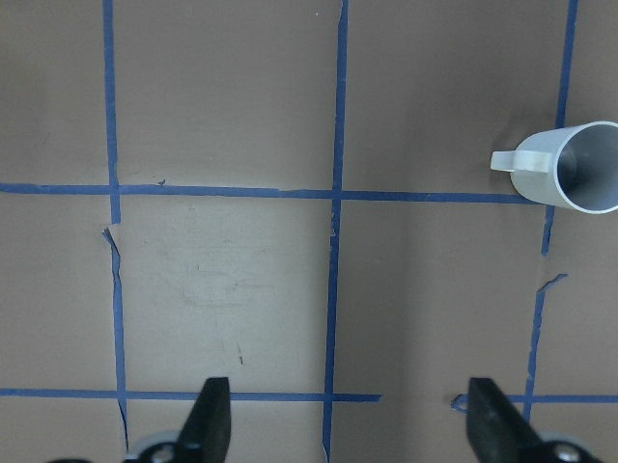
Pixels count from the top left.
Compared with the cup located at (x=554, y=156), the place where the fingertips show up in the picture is lower.
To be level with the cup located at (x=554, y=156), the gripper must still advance 252 mm.
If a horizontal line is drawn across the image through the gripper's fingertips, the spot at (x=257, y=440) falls below it.
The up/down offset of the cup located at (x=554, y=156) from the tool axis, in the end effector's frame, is 98 mm up.
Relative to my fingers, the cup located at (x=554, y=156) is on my right.
